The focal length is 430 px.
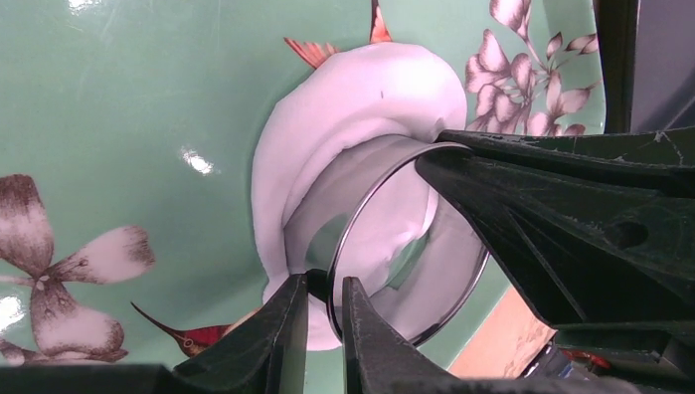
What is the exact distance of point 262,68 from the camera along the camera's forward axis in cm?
13.2

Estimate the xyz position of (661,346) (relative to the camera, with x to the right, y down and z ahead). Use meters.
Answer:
(0.082, 0.039, 0.109)

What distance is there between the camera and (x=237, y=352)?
0.080 m

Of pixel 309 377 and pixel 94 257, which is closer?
pixel 94 257

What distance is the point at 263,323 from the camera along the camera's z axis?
9.6 cm

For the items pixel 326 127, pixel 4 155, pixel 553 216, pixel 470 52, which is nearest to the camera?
pixel 4 155

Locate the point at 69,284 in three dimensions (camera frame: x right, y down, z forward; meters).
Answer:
(-0.078, 0.024, 0.118)

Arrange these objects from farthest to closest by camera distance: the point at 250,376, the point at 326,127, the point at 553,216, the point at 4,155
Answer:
the point at 326,127
the point at 553,216
the point at 4,155
the point at 250,376

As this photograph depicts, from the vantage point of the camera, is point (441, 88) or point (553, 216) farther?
point (441, 88)

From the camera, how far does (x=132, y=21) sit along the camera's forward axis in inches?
4.26

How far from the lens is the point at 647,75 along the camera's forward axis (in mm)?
298

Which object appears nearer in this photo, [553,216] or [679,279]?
[679,279]

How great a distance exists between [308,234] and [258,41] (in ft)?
0.209

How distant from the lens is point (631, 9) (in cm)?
22.3

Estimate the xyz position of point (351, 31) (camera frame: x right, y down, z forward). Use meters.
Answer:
(0.001, -0.056, 0.146)

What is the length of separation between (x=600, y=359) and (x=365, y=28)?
133 millimetres

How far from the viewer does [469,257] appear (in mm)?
186

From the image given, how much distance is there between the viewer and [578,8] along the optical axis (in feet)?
0.665

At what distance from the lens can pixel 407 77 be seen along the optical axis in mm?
154

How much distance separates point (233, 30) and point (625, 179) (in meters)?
0.115

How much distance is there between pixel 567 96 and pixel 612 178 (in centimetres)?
13.3

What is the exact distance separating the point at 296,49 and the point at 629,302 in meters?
0.124

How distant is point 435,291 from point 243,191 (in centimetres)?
9.7
